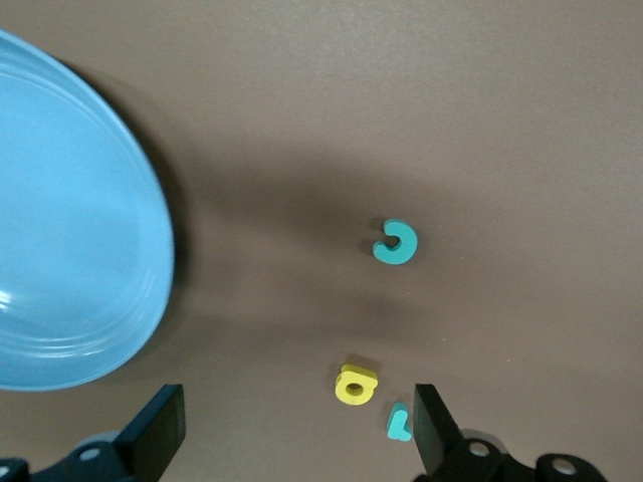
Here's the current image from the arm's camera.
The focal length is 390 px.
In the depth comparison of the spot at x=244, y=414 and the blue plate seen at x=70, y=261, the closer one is the blue plate seen at x=70, y=261.
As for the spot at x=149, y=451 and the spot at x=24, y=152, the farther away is the spot at x=24, y=152.
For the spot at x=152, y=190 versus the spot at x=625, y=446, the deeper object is the spot at x=625, y=446.
